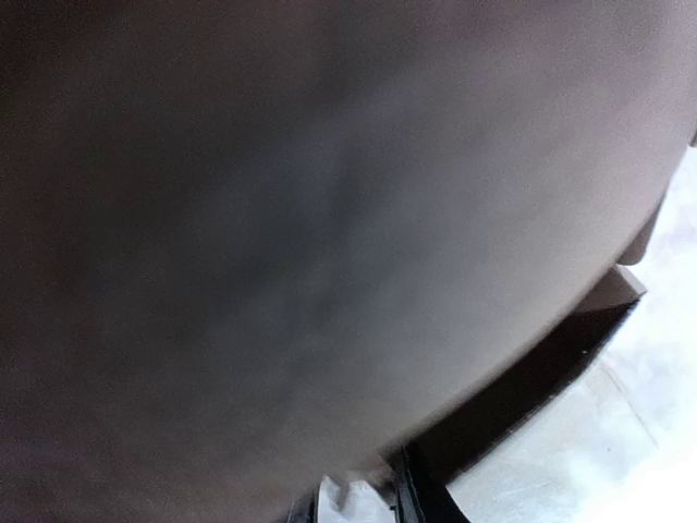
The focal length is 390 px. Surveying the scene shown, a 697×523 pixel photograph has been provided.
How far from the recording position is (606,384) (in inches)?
5.72

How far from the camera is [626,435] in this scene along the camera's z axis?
0.130 m

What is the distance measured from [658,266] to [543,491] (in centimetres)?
13.7

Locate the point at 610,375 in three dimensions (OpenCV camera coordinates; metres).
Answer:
(0.122, 0.053, 0.146)

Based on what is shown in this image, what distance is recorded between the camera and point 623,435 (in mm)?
131

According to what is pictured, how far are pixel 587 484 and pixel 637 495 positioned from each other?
28mm

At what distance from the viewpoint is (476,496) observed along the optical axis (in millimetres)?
134

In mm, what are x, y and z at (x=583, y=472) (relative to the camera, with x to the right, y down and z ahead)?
(101, 91, 128)

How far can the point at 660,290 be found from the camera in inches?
6.30

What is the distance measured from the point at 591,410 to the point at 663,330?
0.201 ft

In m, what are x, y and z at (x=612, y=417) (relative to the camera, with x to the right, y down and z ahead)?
(0.119, 0.071, 0.136)

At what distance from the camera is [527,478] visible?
0.133 meters

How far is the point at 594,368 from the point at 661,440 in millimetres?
52

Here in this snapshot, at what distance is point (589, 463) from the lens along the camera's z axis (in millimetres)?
129

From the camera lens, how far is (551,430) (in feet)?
0.464

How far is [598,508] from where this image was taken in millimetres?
117
